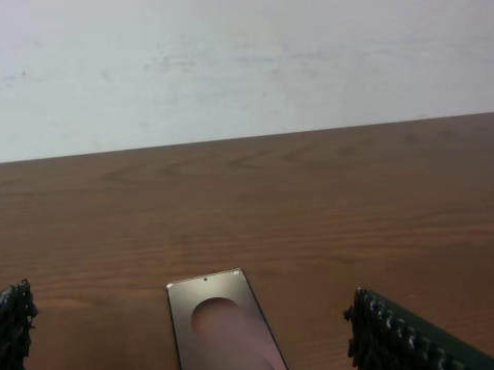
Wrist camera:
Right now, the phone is 202 millimetres from the gripper tips.
